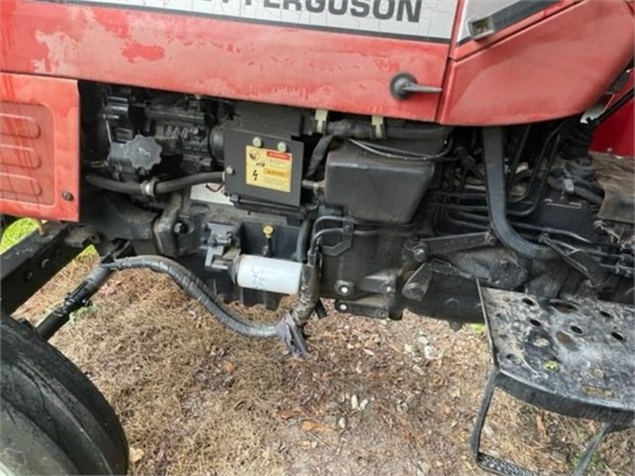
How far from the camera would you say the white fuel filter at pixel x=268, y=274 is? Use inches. 81.8 inches.
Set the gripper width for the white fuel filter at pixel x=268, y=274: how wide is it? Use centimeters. 7.7 centimeters.
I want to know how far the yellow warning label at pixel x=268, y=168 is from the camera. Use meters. 1.978 meters.
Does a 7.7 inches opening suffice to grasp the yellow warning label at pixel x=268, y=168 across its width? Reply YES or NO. YES.
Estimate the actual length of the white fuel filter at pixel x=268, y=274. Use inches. 6.0 inches.
